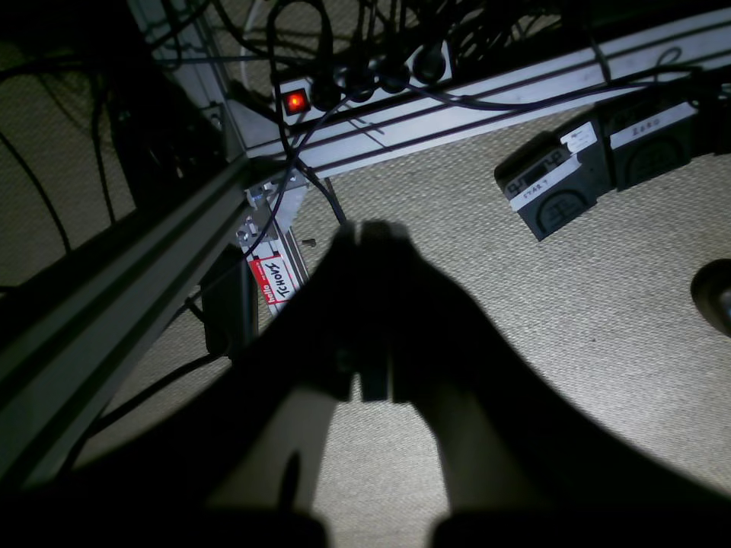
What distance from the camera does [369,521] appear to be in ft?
3.160

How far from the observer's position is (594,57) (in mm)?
448

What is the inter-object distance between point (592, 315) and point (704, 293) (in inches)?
6.24

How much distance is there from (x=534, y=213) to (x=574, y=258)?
4.67 inches

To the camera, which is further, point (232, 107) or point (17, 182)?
point (17, 182)

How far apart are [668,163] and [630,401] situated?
468 millimetres

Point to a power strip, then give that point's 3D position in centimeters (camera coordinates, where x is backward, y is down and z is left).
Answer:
[358,79], at (-47.8, -22.2, 0.8)

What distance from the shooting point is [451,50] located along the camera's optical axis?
0.460 meters

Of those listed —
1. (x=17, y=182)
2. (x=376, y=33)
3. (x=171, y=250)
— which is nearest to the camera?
(x=171, y=250)

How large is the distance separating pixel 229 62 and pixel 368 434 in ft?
2.256

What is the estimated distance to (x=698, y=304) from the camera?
631 millimetres

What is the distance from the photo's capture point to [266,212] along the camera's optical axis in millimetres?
532

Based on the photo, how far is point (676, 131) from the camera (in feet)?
1.605

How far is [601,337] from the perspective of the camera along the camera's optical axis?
2.268ft

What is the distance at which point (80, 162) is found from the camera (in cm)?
71.5

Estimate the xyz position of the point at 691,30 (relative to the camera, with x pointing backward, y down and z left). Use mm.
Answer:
(-426, -259, -348)

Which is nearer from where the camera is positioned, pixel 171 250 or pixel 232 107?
pixel 171 250

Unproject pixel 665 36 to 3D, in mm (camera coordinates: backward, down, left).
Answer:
(-431, -255, -322)
